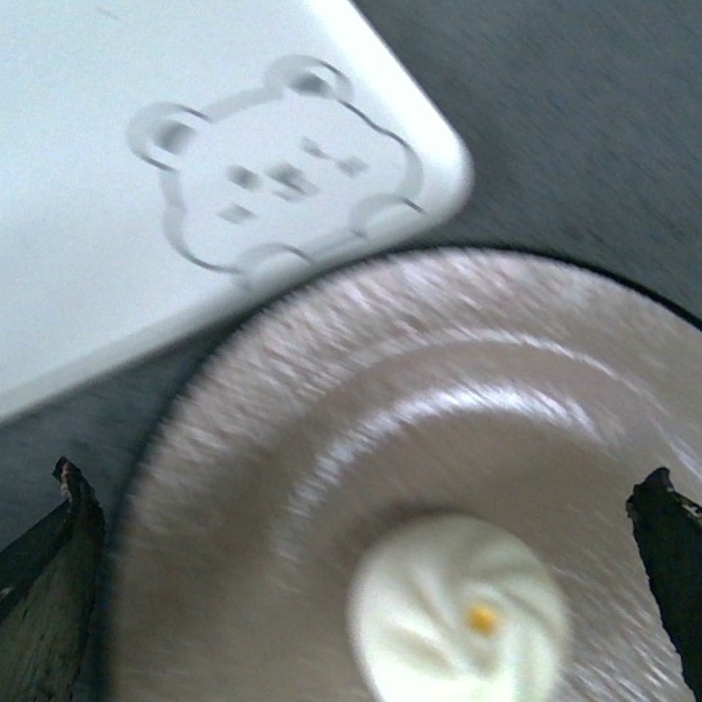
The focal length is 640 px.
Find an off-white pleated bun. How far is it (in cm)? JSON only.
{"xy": [460, 627], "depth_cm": 17.8}
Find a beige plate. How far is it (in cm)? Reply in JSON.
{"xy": [303, 444], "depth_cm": 19.5}
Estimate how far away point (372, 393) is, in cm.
20.3
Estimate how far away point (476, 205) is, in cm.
26.3
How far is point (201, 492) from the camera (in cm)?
17.7
